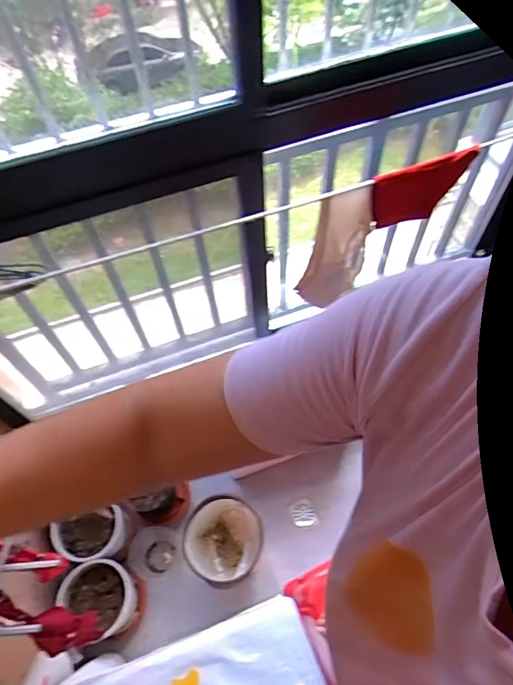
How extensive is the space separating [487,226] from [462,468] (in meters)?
1.95

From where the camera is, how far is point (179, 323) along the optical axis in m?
1.87

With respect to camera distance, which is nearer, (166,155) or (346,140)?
(166,155)

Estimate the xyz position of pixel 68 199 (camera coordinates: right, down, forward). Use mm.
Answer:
(-413, -314, 1090)

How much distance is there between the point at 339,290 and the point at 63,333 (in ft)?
3.10

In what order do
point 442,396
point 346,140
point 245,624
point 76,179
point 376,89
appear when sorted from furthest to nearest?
point 346,140
point 376,89
point 76,179
point 245,624
point 442,396

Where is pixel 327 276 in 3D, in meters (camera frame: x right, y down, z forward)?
(0.197, -0.182, 1.368)

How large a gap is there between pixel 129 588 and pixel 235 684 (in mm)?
831

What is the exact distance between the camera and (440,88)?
4.289 feet

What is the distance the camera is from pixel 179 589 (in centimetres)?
169.5

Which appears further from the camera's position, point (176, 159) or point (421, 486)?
point (176, 159)

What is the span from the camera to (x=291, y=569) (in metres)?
1.84

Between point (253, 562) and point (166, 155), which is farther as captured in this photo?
point (253, 562)

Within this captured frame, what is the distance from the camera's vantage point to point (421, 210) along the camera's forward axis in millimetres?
1290

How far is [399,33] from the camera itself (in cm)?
126.8

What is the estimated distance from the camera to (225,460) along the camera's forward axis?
0.33 meters

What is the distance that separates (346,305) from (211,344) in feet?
5.71

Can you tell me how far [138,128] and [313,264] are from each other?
0.56m

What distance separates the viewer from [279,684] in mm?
870

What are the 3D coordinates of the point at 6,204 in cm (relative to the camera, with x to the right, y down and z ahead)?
(-52.5, -29.0, 103.8)

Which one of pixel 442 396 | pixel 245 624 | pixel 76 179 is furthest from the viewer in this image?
pixel 76 179

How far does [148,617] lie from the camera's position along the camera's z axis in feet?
5.30

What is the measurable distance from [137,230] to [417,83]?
82.2 cm
